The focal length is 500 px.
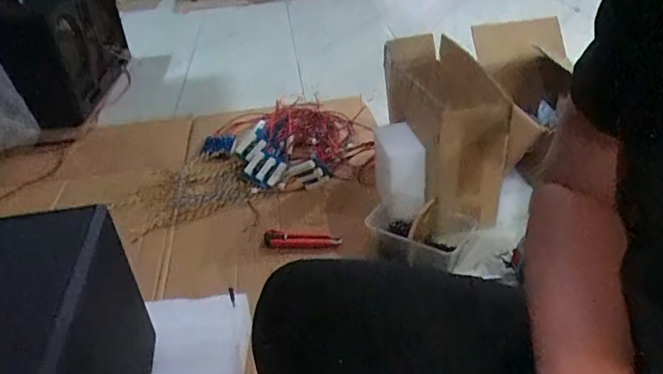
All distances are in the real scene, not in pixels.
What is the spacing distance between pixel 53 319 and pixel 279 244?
42.8cm

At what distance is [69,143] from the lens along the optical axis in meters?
1.373

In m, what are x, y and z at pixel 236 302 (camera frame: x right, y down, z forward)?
(-0.145, 0.176, 0.766)

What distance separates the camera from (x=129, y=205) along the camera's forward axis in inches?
42.47

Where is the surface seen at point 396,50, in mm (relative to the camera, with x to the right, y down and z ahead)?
(149, -313, 1153)

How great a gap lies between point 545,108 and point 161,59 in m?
1.383

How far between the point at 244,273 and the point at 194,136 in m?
0.669

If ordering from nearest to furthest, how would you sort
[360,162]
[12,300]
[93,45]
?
[12,300] → [360,162] → [93,45]

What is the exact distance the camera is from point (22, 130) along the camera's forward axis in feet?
3.993

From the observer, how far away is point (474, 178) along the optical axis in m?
0.907

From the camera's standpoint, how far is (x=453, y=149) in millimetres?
873

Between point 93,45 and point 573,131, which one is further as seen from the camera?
point 93,45

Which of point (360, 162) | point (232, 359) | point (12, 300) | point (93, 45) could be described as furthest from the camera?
point (93, 45)

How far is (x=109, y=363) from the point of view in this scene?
2.063ft

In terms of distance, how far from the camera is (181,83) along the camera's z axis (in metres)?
1.934

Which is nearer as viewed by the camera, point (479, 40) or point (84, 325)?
point (84, 325)

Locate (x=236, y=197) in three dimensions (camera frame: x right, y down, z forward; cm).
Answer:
(-20.4, 2.2, 108.0)

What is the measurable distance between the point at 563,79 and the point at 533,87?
0.330 feet

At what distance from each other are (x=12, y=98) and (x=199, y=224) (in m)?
0.516

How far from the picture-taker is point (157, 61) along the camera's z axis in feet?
6.028

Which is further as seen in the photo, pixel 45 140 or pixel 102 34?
pixel 102 34

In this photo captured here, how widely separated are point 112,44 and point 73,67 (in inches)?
9.06

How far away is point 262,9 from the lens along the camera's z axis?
7.965 ft
